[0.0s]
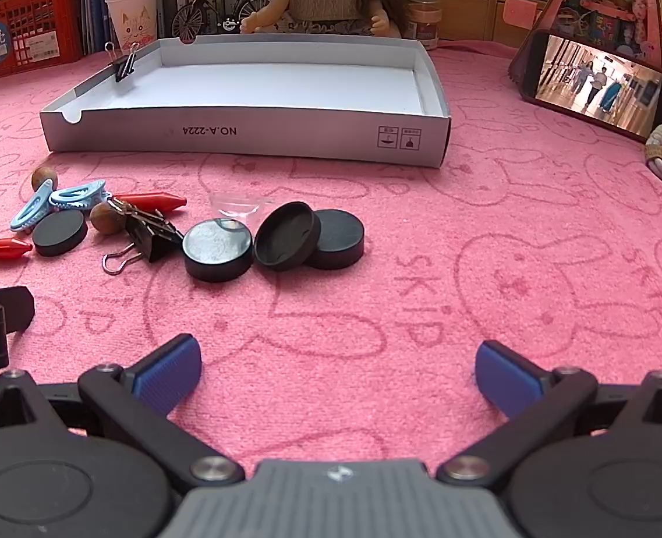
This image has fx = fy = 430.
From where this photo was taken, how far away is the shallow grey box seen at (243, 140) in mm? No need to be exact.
269 millimetres.
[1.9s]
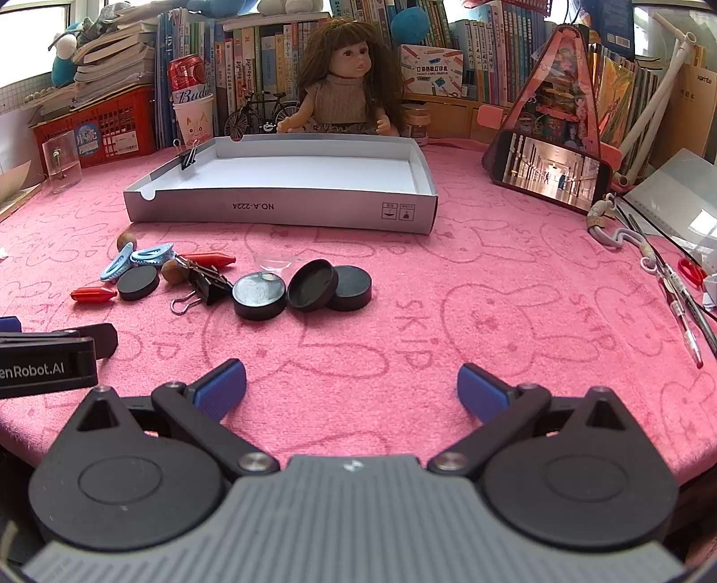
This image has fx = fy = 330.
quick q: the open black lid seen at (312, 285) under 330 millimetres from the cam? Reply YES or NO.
YES.
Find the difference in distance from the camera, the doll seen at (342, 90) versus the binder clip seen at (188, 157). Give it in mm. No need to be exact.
94 millimetres.
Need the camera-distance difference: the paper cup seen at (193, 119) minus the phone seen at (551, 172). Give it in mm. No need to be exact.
128 millimetres.
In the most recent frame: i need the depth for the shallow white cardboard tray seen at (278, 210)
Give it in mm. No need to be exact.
273 millimetres.
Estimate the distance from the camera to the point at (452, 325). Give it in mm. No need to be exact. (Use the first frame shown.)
176 millimetres.
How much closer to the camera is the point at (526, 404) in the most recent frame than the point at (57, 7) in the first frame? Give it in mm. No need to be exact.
399 millimetres.
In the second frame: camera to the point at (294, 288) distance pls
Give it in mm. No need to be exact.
203 millimetres.
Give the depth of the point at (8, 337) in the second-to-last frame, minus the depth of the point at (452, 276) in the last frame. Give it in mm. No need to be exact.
-73 millimetres.
